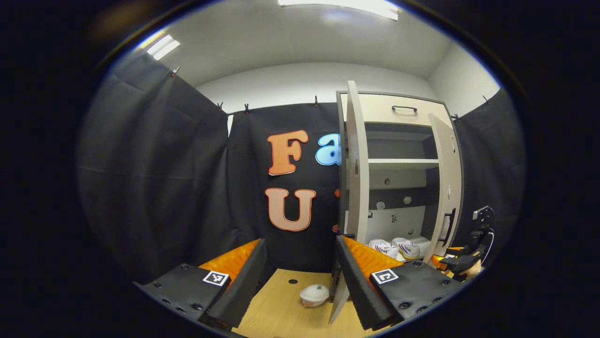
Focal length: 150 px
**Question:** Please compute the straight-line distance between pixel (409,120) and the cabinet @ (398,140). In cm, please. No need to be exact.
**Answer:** They're about 27 centimeters apart.

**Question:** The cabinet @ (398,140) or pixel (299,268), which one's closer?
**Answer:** That's the cabinet @ (398,140).

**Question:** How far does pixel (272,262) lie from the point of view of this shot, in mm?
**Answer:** 873 millimeters.

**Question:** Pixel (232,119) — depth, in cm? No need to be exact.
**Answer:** Roughly 106 centimeters.

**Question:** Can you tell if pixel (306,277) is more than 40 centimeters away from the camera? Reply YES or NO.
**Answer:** YES.

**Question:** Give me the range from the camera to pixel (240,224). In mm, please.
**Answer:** Close to 902 millimeters.

